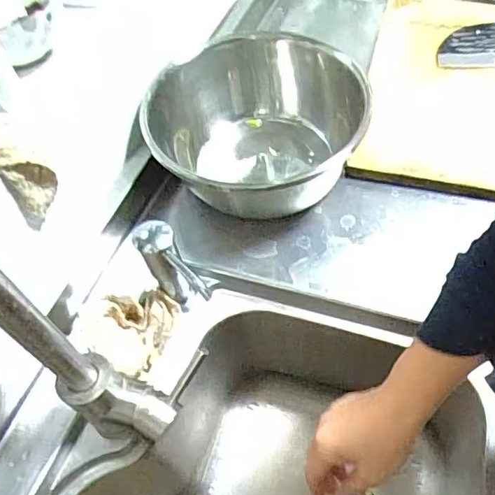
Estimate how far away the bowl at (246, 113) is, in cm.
61.6
